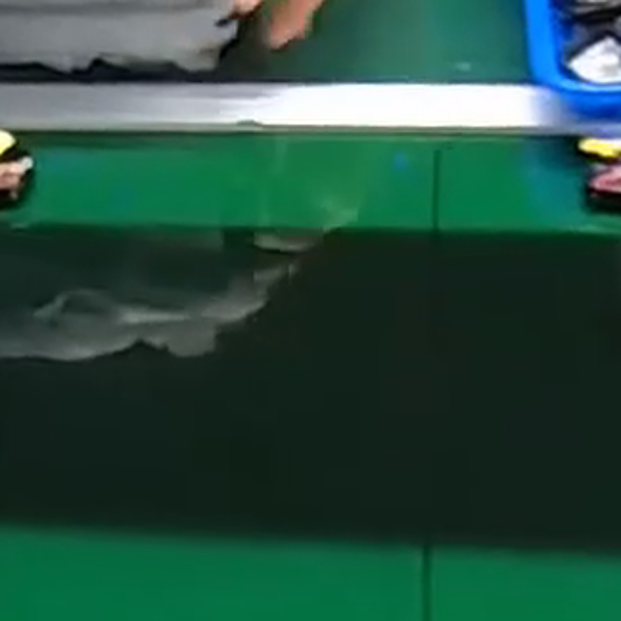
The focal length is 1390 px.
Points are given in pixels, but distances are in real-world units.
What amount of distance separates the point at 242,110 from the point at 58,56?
0.11 m

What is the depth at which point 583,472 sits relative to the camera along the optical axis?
4.658 ft

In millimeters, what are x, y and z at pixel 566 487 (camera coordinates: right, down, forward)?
(255, 177, 1429)

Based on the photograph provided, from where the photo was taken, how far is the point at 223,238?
808 millimetres

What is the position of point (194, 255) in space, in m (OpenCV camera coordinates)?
(-0.067, -0.032, 0.805)

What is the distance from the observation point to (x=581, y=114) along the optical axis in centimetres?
70.8

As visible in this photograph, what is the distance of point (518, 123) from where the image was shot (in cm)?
72.4

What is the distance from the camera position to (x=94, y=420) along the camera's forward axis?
163.1 centimetres

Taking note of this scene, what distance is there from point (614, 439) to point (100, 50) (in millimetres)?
797

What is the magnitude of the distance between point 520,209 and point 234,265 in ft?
0.57

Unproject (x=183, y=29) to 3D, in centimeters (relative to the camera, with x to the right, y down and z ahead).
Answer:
(-7.1, -15.6, 76.7)

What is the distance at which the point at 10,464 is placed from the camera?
5.383 ft

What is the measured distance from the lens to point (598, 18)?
0.77 m

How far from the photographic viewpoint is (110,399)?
1.62 metres

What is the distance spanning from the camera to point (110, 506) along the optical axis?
1.68 meters
